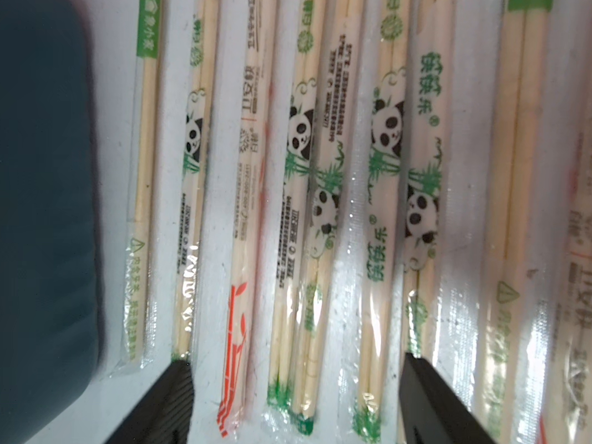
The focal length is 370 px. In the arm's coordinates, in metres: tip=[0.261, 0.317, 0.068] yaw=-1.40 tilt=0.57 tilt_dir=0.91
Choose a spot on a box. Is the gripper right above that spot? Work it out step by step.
Box: at (16, 122)
Where the gripper would land: (361, 302)
Gap right in the image ≈ -0.135 m
Gap up in the image ≈ 0.064 m
Image right, in the arm's axes = (cos(yaw), sin(yaw)) = (cos(-1.40), sin(-1.40)) = (0.170, -0.985)
Image up, in the arm's axes = (-sin(yaw), cos(yaw)) = (0.985, 0.170)
Move = gap right * image right + gap up * image up = -0.135 * (0.170, -0.985) + 0.064 * (0.985, 0.170) = (0.040, 0.144) m
New position = tip + move = (0.261, 0.317) + (0.040, 0.144) = (0.301, 0.461) m
Distance to move = sqrt(0.040^2 + 0.144^2) = 0.149 m
Lined up (within 0.02 m)? 0.149 >= 0.02, so no
